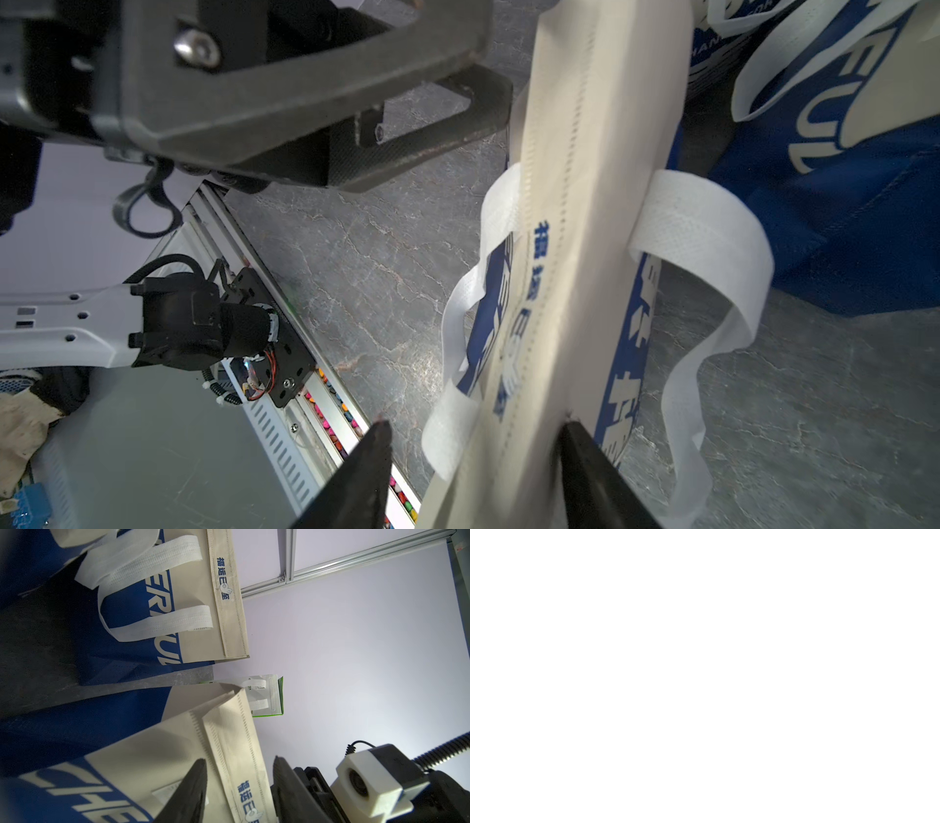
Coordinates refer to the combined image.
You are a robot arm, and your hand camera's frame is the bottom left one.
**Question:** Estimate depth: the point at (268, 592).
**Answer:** Around 0.750 m

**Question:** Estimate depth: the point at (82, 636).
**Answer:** Around 0.212 m

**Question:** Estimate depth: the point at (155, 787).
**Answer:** Around 0.096 m

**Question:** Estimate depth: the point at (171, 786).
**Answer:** Around 0.096 m

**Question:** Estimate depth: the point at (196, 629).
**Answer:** Around 0.210 m

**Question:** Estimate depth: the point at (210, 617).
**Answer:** Around 0.205 m

